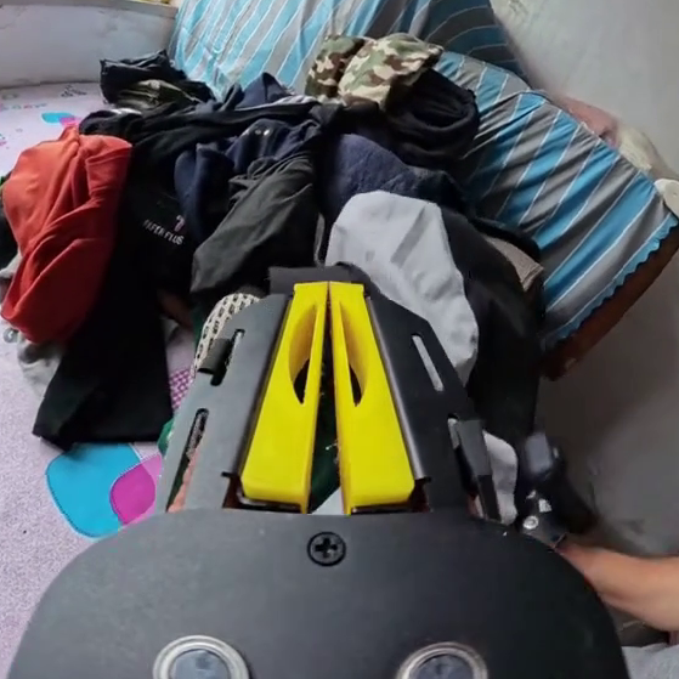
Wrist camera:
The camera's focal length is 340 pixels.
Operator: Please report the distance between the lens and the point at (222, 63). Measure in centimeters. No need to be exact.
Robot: Approx. 97 centimeters.
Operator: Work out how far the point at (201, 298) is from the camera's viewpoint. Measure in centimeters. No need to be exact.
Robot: Approx. 41 centimeters.
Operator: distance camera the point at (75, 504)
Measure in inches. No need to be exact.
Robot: Approx. 13 inches.
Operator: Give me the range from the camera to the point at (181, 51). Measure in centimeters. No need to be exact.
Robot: Approx. 110 centimeters.
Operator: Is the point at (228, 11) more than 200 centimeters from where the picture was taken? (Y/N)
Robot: N.
